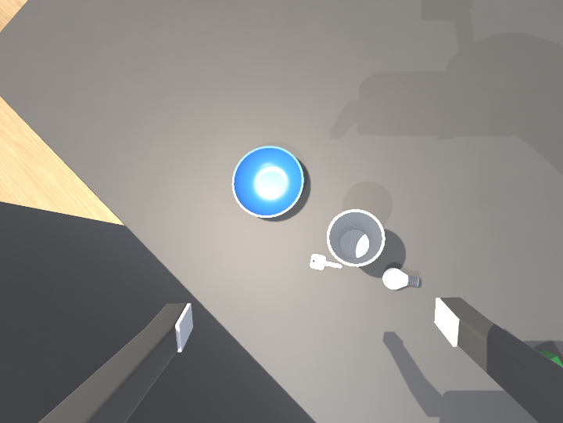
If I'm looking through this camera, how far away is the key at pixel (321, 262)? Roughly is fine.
53 cm
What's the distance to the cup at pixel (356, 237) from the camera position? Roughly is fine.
53 cm
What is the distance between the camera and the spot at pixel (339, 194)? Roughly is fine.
54 cm
